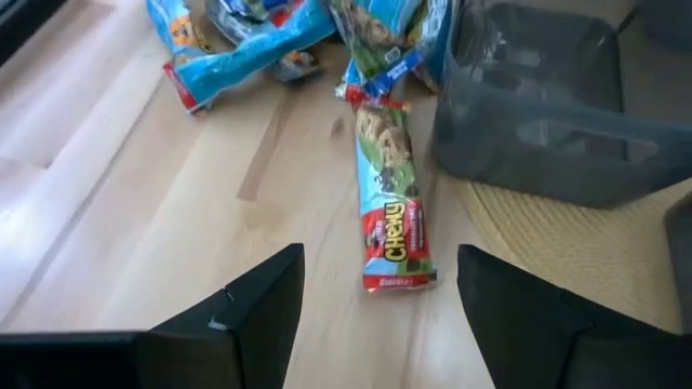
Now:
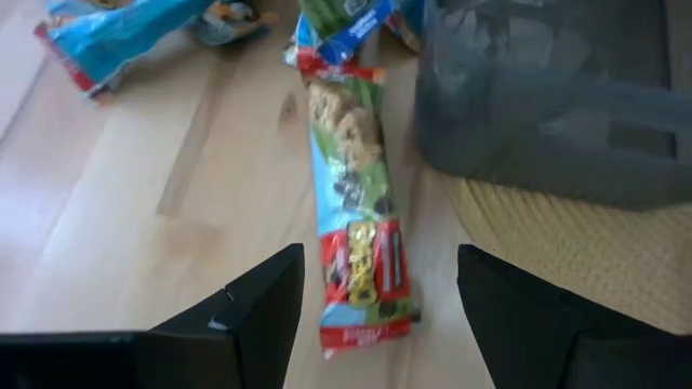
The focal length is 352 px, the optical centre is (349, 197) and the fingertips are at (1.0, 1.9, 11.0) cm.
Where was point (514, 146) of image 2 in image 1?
[508, 154]
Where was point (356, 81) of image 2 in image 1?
[390, 109]
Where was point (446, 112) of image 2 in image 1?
[457, 131]
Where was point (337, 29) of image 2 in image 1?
[378, 72]
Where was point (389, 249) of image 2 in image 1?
[415, 220]
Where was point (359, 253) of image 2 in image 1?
[393, 223]
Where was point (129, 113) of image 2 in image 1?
[218, 127]
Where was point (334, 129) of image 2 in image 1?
[376, 139]
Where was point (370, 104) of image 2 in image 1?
[401, 124]
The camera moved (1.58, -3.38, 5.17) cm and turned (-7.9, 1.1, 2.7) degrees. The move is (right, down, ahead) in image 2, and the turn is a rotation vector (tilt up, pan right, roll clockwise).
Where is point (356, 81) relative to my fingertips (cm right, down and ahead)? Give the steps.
Match in image 1: (390, 109)
Lens distortion: small
With the camera's turn undone = (390, 109) rotated by (7.9, -1.1, -2.7) degrees = (379, 54)
Shift in y = 54 − 81 = -27 px
Pixels from centre = 54 − 197 = -143 px
Depth = (focal length × move down − pixels from centre × move ahead) ÷ shift = (352 × (-3.38) − (-143) × 5.17) ÷ (-27) = (-1189.76 − (-739.31)) ÷ (-27) = -450.45 ÷ (-27) = 16.7 cm
Right of the camera = (x − centre x) × depth ÷ focal length = (356 − 349) × 16.7 ÷ 352 = 0.3 cm
Down from the camera = (y − centre y) × depth ÷ focal length = (81 − 197) × 16.7 ÷ 352 = -5.5 cm
Offset = (right, down, depth) − fingertips = (0.3, -5.5, 16.7) − (1.0, 1.9, 11.0) = (-0.7, -7.4, 5.7) cm
Would closing now pinch that exact spot? no
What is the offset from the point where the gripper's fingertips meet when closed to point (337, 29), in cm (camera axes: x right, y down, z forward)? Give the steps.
Match in image 1: (378, 72)
Lens distortion: small
With the camera's turn undone = (378, 72) rotated by (7.9, -1.1, -2.7) degrees = (365, 13)
Shift in x = 365 − 337 = 28 px
Pixels from centre = 365 − 349 = 16 px
Depth = (focal length × move right − pixels from centre × move ahead) ÷ shift = (352 × 1.58 − 16 × 5.17) ÷ 28 = (556.16 − 82.72) ÷ 28 = 473.44 ÷ 28 = 16.9 cm
Right of the camera ≈ -0.5 cm
Down from the camera ≈ -8.2 cm
Offset = (right, down, depth) − fingertips = (-0.5, -8.2, 16.9) − (1.0, 1.9, 11.0) = (-1.5, -10.1, 5.9) cm
Would closing now pinch that exact spot? no
